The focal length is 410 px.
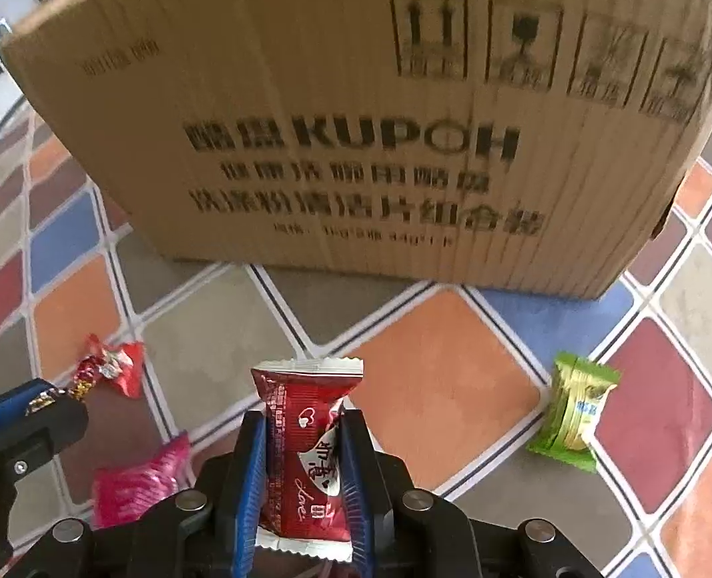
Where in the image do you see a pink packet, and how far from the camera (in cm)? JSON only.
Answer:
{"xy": [143, 480], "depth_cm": 13.0}

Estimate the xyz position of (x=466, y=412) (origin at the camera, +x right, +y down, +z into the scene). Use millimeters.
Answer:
(45, 49, 157)

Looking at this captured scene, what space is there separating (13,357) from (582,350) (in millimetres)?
327

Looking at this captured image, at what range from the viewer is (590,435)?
5.18 inches

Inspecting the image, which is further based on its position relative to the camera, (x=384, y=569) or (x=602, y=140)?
(x=602, y=140)

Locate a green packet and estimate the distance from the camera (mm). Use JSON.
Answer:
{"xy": [574, 413], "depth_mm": 136}

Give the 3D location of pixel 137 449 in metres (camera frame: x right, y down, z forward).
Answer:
(-0.101, 0.075, 0.163)

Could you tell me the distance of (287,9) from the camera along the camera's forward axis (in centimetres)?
7.8

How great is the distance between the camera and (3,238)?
0.263m

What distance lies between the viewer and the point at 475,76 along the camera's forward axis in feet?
0.288

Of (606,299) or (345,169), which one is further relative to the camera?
(606,299)

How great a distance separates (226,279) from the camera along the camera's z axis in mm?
204

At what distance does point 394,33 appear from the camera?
0.082 metres

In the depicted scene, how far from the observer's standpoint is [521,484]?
140 mm

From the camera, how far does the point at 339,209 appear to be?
0.481 ft

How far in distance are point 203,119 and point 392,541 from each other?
4.87 inches

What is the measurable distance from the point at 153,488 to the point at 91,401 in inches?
3.13

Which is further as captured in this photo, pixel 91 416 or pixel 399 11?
pixel 91 416

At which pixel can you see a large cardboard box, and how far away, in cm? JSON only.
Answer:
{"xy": [364, 132], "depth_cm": 11.2}

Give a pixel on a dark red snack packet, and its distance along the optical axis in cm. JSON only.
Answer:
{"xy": [307, 453], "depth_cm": 10.4}

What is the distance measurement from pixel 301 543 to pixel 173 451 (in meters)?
0.077
